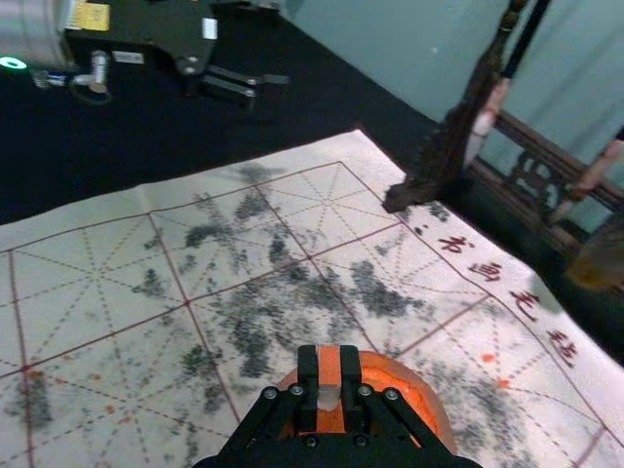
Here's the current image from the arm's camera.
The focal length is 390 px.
**Question:** Let me know the depth of point x=316, y=295. In centimeters, please. Round it. Spell it out.
**Answer:** twenty-eight centimetres

**Question:** Tell me if point x=63, y=74 is beyond 64 centimetres from the camera. Answer yes or no.
**Answer:** no

**Question:** Where along the depth axis is point x=465, y=429, counting from the camera? In centimeters, please. Round it. Spell it out.
**Answer:** twenty-two centimetres

**Question:** Depth check: which is nearer the camera, point x=399, y=424 or point x=121, y=43?
**Answer:** point x=399, y=424

**Question:** which one closer to camera, point x=196, y=432 or point x=224, y=98?
**Answer:** point x=196, y=432

**Question:** Point x=63, y=74 from point x=224, y=98, distance? In centimeters, please. Round it. Spell it out.
**Answer:** twelve centimetres

